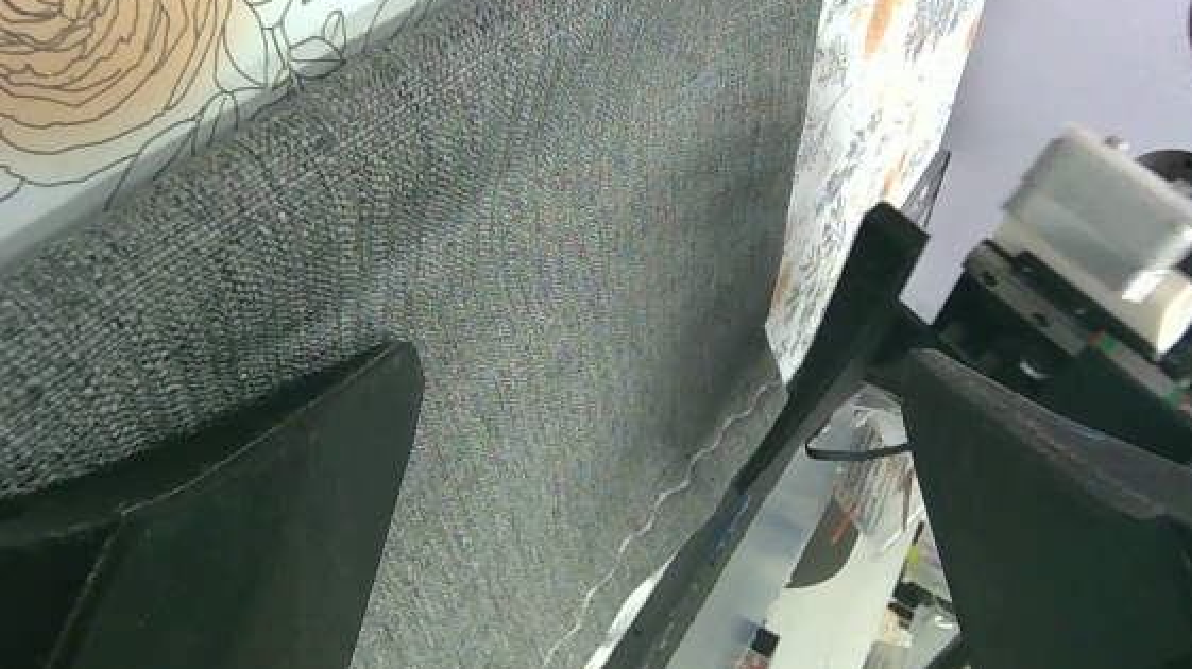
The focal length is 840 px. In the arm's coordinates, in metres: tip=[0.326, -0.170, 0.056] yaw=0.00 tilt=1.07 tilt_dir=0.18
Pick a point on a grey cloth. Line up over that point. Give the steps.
Grey cloth: at (536, 192)
Spot straight below the gripper: (483, 292)
Error right in the image ≈ 0.019 m
Error up in the image ≈ 0.012 m
Image right, in the arm's axes = (cos(yaw), sin(yaw)) = (cos(0.00), sin(0.00)) = (1.000, 0.000)
Image up, in the arm's axes = (-sin(yaw), cos(yaw)) = (0.000, 1.000)
Move = error right * image right + error up * image up = 0.019 * (1.000, 0.000) + 0.012 * (0.000, 1.000) = (0.019, 0.012) m
Goal = tip + move = (0.326, -0.170) + (0.019, 0.012) = (0.345, -0.158) m
Distance to move = sqrt(0.019^2 + 0.012^2) = 0.022 m
Lined up already (within 0.02 m)? 0.022 >= 0.02, so no
